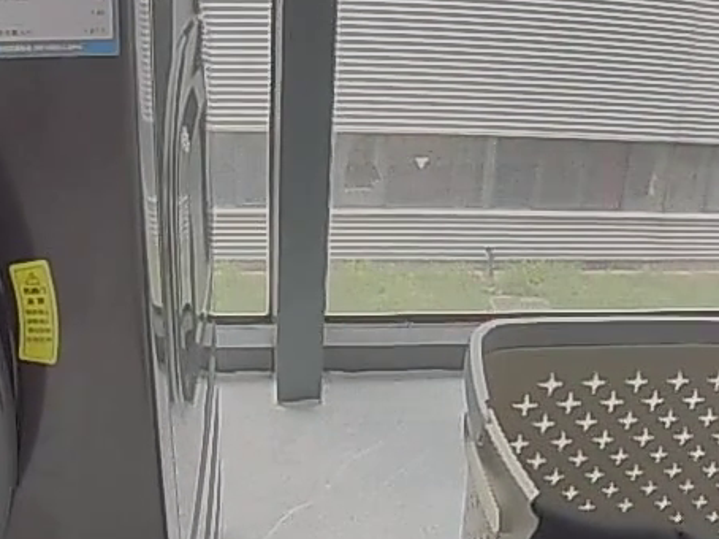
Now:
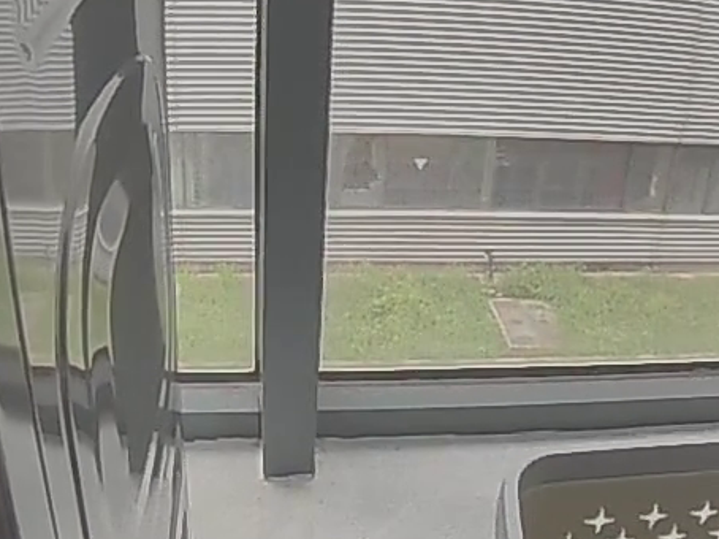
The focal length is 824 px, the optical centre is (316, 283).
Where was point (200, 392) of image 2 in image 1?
[225, 331]
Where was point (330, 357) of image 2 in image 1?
[335, 306]
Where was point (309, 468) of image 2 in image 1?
[317, 395]
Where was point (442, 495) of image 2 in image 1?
[431, 417]
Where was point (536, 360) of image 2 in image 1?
[517, 308]
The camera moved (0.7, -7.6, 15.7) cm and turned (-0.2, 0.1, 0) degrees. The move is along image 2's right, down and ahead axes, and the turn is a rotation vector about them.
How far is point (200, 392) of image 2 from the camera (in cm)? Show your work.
Match in image 1: (225, 331)
Lens distortion: small
With the camera's turn undone = (225, 331) rotated by (0.2, -0.1, 0) degrees = (224, 328)
Shift in y = 328 - 392 = -64 px
Pixels from centre = 328 - 283 = 45 px
Depth = (focal length * move down - pixels from centre * move ahead) / shift = (824 * (-7.6) - 45 * 15.7) / (-64) = (-6262.4 - 706.5) / (-64) = -6968.9 / (-64) = 108.9 cm
